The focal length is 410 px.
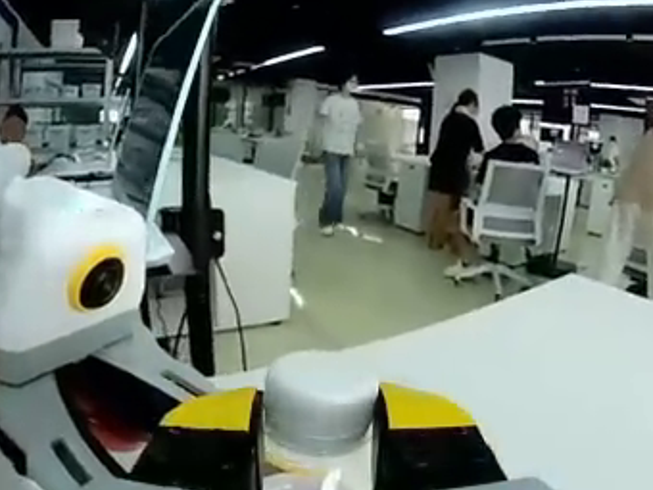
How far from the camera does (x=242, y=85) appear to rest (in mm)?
4894

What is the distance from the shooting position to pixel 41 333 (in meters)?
0.11

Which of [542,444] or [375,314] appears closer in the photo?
[542,444]

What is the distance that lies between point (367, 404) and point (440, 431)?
0.03m

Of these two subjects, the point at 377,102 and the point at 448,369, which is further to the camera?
the point at 377,102

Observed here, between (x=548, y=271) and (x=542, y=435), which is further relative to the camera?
(x=548, y=271)

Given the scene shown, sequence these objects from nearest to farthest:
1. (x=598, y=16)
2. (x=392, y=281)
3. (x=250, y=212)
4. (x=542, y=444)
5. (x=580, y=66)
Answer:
1. (x=542, y=444)
2. (x=250, y=212)
3. (x=392, y=281)
4. (x=598, y=16)
5. (x=580, y=66)

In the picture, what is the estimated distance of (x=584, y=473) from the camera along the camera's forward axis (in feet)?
0.85

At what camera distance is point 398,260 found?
10.917ft

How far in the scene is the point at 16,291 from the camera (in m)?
0.09

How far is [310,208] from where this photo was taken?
15.391ft

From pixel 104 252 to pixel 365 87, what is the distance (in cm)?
549.0

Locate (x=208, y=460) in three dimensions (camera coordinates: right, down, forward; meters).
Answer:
(-0.023, 0.045, 0.072)

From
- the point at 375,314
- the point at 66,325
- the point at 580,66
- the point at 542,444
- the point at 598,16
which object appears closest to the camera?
the point at 66,325

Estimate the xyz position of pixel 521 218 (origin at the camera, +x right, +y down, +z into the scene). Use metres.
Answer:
(1.331, -0.159, 2.536)

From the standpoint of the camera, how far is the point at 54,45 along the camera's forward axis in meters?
3.26

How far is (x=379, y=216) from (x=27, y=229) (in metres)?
4.62

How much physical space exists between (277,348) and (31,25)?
4.79 metres

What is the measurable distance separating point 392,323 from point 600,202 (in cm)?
403.3

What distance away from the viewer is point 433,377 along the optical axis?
42.6 cm

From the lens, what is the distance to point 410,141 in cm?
493.9

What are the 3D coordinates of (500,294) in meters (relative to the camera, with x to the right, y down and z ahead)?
(1.220, 0.369, 2.657)

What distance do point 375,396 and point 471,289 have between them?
9.415 feet
